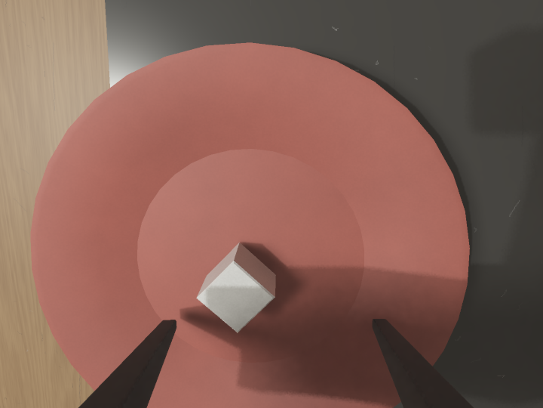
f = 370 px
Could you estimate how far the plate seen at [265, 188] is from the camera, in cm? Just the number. 17.1
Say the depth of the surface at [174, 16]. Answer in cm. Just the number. 15.9
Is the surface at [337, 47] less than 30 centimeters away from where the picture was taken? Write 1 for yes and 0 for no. 1
